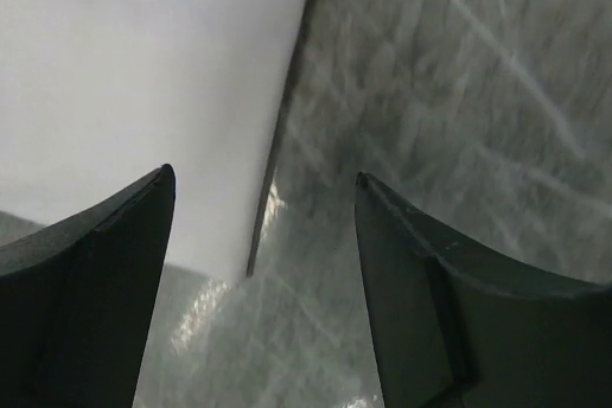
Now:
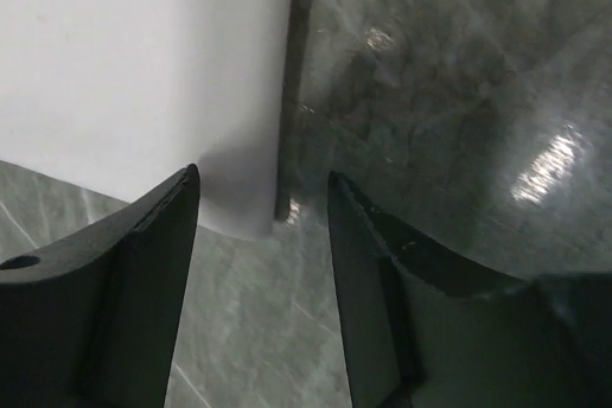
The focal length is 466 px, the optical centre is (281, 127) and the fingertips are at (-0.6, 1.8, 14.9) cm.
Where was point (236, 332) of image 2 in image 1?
[202, 368]
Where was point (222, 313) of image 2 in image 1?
[192, 352]
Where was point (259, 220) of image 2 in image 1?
[234, 264]
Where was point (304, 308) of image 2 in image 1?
[259, 342]
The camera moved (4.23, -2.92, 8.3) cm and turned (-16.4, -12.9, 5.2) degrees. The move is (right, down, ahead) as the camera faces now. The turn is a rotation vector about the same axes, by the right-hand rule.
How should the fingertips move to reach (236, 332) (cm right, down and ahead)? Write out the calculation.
In image 1: (202, 368)
Lens distortion: small
Corrected for the turn = (202, 368) rotated by (16.4, 12.9, -5.2) degrees = (325, 217)
Parallax in y = 217 - 332 = -115 px
Pixels from centre = 217 - 127 = 90 px
Depth = (focal length × move down - pixels from centre × move ahead) / parallax = (466 × (-2.92) - 90 × 8.3) / (-115) = (-1360.72 - 747) / (-115) = -2107.72 / (-115) = 18.3 cm
Right of the camera = (x - centre x) × depth / focal length = (236 - 281) × 18.3 / 466 = -1.8 cm
Down from the camera = (y - centre y) × depth / focal length = (332 - 127) × 18.3 / 466 = 8.1 cm
From the fingertips = (right, down, depth) - fingertips = (-1.8, 8.1, 18.3) - (-0.6, 1.8, 14.9) = (-1.2, 6.3, 3.4) cm
Between the fingers? no
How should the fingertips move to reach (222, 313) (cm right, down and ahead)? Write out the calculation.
In image 1: (192, 352)
Lens distortion: small
Corrected for the turn = (192, 352) rotated by (16.4, 12.9, -5.2) degrees = (315, 204)
Parallax in y = 204 - 313 = -109 px
Pixels from centre = 204 - 127 = 77 px
Depth = (focal length × move down - pixels from centre × move ahead) / parallax = (466 × (-2.92) - 77 × 8.3) / (-109) = (-1360.72 - 639.1) / (-109) = -1999.82 / (-109) = 18.3 cm
Right of the camera = (x - centre x) × depth / focal length = (222 - 281) × 18.3 / 466 = -2.3 cm
Down from the camera = (y - centre y) × depth / focal length = (313 - 127) × 18.3 / 466 = 7.3 cm
From the fingertips = (right, down, depth) - fingertips = (-2.3, 7.3, 18.3) - (-0.6, 1.8, 14.9) = (-1.7, 5.5, 3.4) cm
Between the fingers? no
